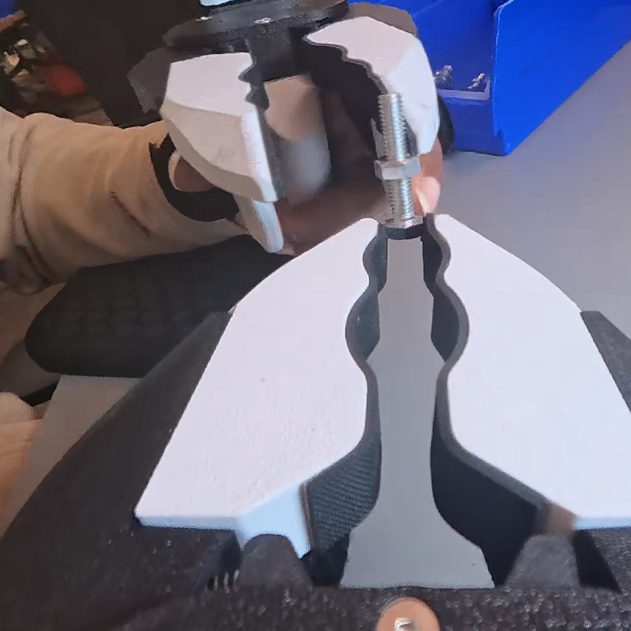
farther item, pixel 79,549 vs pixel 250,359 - pixel 250,359
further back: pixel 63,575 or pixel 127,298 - pixel 127,298
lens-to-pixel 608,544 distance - 6 cm
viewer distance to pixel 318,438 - 8 cm
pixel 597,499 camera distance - 6 cm
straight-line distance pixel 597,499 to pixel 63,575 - 6 cm
